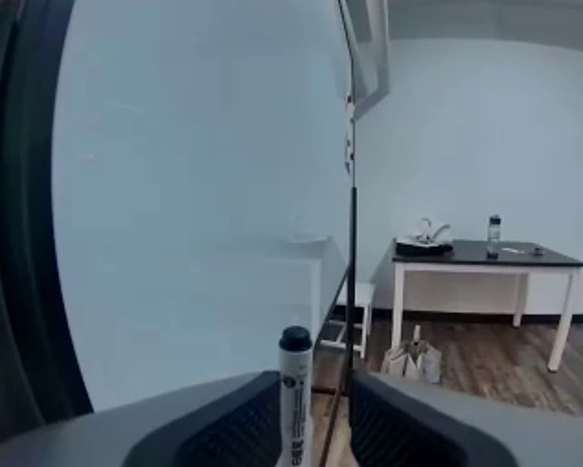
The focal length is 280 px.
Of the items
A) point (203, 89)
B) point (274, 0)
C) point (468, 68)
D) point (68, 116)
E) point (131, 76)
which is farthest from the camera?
point (468, 68)

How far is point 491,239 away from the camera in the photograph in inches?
57.83

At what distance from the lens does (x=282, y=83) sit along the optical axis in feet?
0.934

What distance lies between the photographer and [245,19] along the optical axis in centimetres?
19.1

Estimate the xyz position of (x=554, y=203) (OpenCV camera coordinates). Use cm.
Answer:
(217.7, -26.9, 174.9)

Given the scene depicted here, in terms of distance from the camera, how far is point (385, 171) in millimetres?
2222

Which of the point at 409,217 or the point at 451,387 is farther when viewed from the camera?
the point at 409,217

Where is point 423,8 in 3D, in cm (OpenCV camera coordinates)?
(115.0, -204.9, 194.5)

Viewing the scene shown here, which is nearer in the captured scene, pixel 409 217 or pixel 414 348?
pixel 414 348

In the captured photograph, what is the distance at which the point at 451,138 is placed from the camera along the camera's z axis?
200.7cm

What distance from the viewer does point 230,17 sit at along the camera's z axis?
0.558ft

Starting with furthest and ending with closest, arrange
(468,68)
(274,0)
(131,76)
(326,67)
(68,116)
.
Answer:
(468,68) > (326,67) > (274,0) > (131,76) > (68,116)

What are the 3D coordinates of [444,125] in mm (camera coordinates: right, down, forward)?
(1243, -899, 2017)

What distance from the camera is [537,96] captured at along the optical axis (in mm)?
1700

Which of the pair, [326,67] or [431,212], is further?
[431,212]

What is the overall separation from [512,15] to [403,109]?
1433 millimetres

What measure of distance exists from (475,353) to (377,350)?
72.7 cm

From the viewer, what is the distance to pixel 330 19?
1.894 ft

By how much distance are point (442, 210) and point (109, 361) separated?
2403 mm

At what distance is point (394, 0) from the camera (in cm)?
202.6

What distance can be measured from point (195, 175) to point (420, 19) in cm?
287.3

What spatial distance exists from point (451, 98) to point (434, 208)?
0.949 metres

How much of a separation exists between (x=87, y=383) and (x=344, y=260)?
0.899 meters
